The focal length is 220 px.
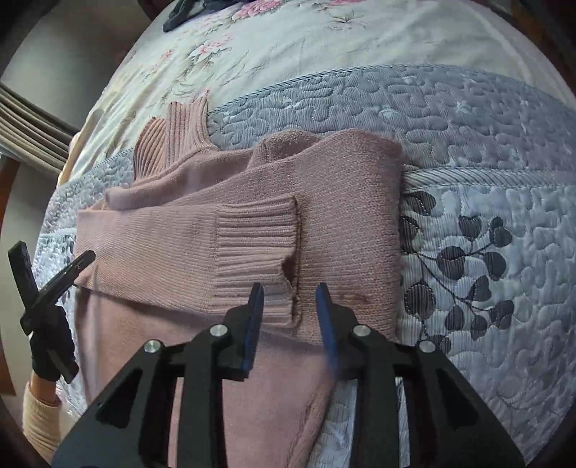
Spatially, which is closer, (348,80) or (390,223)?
(390,223)

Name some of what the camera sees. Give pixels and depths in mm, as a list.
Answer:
- sweater [345, 201]: 135 mm

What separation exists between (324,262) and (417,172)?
0.10m

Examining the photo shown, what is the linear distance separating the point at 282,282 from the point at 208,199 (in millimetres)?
119

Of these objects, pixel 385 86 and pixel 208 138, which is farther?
pixel 208 138

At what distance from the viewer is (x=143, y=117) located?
348mm

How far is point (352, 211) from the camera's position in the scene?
0.13 meters

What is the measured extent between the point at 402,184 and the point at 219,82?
0.33 metres

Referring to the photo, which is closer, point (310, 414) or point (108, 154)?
point (310, 414)

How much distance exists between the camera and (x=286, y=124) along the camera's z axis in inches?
8.39

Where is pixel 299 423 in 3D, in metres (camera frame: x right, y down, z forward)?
(0.008, 0.137, 0.118)

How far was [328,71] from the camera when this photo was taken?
211mm

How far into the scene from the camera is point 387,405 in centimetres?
4.3

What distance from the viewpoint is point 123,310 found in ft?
0.74

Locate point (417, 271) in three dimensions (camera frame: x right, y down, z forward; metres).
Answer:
(0.088, 0.024, 0.130)

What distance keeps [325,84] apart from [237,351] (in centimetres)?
26.4

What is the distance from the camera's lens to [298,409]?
0.12 m

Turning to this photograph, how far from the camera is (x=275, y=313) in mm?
139
